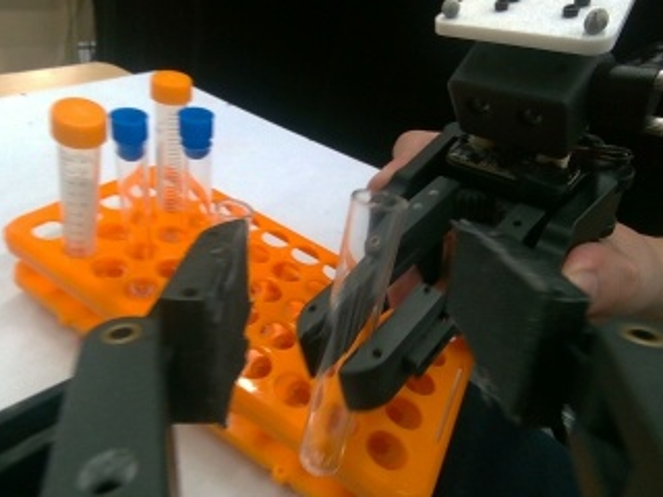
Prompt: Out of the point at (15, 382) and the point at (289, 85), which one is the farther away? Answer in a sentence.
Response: Between the point at (15, 382) and the point at (289, 85), the greater distance from the camera belongs to the point at (289, 85).

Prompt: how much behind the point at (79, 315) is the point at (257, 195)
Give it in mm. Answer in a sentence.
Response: The depth gap between the point at (79, 315) and the farther point at (257, 195) is 185 millimeters.

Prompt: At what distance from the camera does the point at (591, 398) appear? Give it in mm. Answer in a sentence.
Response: The estimated depth of the point at (591, 398) from the camera is 66 millimeters.

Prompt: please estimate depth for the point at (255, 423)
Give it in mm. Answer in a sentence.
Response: The point at (255, 423) sits 186 millimeters from the camera.

